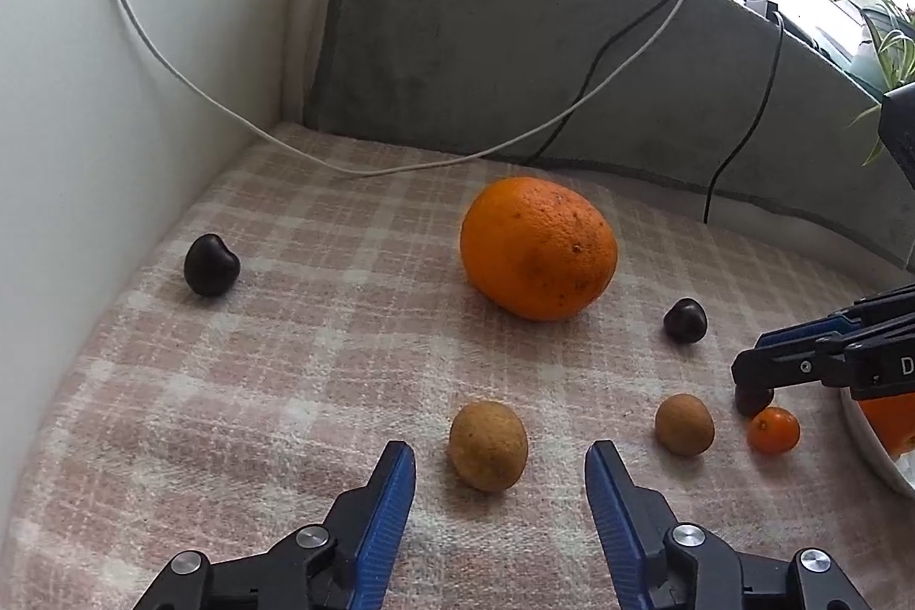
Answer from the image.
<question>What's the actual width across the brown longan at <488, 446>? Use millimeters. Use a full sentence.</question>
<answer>The physical width of the brown longan at <488, 446> comes out to 26 millimeters.</answer>
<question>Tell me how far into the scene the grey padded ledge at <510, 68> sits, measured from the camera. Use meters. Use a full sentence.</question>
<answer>The z-distance from the camera to the grey padded ledge at <510, 68> is 0.287 meters.</answer>
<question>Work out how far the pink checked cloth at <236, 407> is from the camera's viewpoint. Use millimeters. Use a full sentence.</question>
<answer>From the lens, the pink checked cloth at <236, 407> is about 138 millimeters away.</answer>
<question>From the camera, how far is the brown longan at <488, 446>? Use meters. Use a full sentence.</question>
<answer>Seen from the camera, the brown longan at <488, 446> lies at a depth of 0.134 meters.</answer>
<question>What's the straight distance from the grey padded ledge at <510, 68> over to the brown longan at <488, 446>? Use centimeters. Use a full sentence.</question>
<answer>Taking depth into account, the grey padded ledge at <510, 68> and the brown longan at <488, 446> are 28.0 centimeters apart.</answer>
